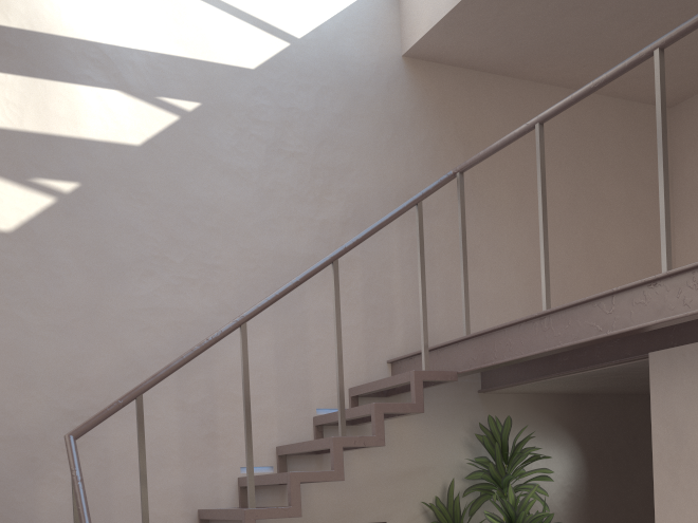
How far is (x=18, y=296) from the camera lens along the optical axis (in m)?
5.56

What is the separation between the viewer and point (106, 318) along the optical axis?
572 centimetres

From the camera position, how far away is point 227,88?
20.9ft

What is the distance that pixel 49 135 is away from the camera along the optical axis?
19.2ft

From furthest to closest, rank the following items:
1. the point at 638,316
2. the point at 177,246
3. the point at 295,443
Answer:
the point at 177,246 → the point at 295,443 → the point at 638,316

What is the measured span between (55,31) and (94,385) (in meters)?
1.98

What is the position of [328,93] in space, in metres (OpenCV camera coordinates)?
(-0.12, -1.03, 6.64)

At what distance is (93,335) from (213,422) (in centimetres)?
83

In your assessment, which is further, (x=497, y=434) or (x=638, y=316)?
(x=497, y=434)

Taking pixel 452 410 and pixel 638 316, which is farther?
pixel 452 410

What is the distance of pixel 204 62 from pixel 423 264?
1.87 m

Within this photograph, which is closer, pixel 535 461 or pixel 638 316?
pixel 638 316

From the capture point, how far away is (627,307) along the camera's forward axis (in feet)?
13.9

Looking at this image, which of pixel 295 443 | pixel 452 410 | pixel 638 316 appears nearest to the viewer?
pixel 638 316

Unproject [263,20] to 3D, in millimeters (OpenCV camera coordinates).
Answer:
(-507, -1425, 6570)

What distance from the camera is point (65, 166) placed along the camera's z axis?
5.84 meters

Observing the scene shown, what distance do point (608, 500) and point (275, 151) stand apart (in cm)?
339

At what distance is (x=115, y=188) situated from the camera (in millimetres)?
5931

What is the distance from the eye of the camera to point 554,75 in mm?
7256

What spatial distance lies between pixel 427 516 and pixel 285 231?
2048mm

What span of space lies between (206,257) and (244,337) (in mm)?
1107

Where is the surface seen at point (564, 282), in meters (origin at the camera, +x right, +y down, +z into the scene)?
(1.57, 0.14, 7.10)

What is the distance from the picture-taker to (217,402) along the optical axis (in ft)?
19.2
